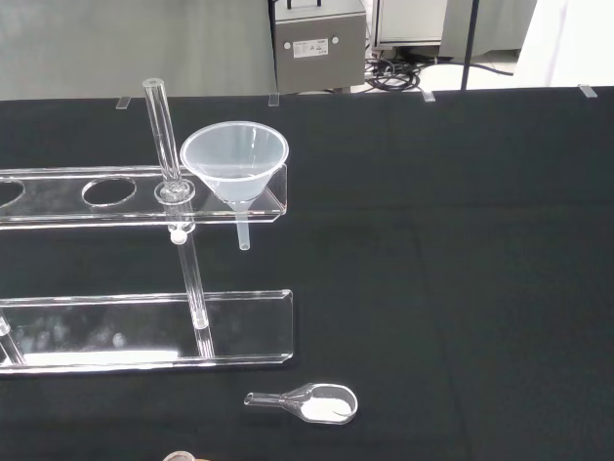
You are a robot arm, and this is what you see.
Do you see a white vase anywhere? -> No
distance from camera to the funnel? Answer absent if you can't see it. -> 52.6 centimetres
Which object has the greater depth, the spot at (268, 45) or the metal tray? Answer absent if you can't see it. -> absent
